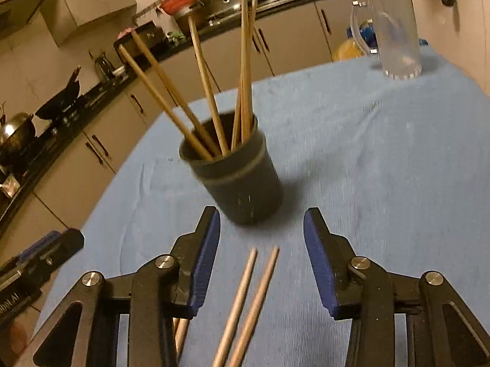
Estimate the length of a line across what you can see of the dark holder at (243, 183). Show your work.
Actual span ≈ 7.0 cm
Edges: (204, 186), (272, 163)
Span in pixels = √((272 - 204)² + (186 - 163)²) = 72 px
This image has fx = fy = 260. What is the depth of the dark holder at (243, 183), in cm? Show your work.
Distance = focal length · actual span / span in pixels = 260 · 7.0 / 72 = 25.3 cm
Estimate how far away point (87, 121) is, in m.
0.993
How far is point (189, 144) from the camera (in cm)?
25.3
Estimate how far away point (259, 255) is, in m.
0.233
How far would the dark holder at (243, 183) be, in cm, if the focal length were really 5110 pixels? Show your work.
Distance = focal length · actual span / span in pixels = 5110 · 7.0 / 72 = 496.8 cm
